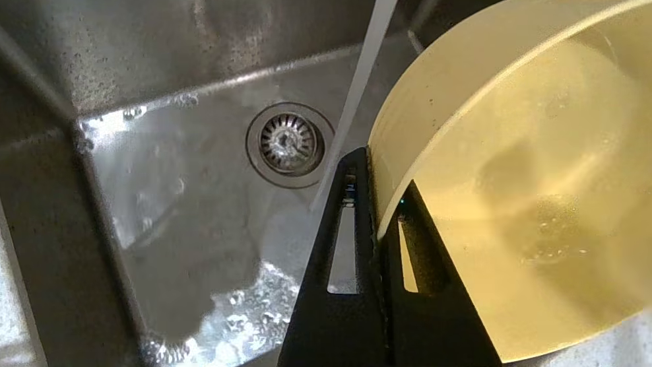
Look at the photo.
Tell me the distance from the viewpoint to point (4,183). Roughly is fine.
11 inches
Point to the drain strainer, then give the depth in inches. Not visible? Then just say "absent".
(286,142), 22 inches
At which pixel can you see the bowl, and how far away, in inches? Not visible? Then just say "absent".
(564,204), 7 inches
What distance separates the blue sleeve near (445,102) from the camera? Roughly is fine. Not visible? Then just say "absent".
absent
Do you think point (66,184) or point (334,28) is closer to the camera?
Point (66,184)
